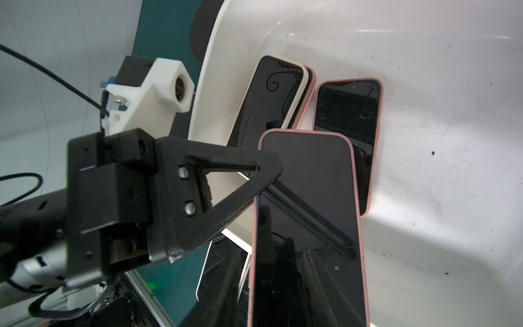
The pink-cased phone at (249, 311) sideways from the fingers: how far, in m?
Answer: 0.008 metres to the left
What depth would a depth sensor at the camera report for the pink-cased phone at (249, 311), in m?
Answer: 0.081 metres
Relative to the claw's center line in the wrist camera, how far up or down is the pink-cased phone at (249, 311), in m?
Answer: 0.005 metres down
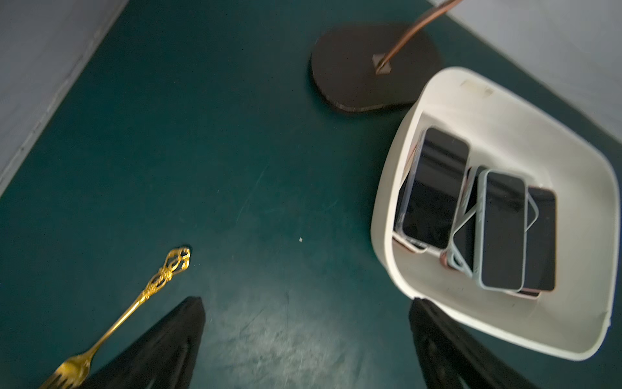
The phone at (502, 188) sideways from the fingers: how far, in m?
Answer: 0.288 metres to the right
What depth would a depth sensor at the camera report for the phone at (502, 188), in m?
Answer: 0.321 metres
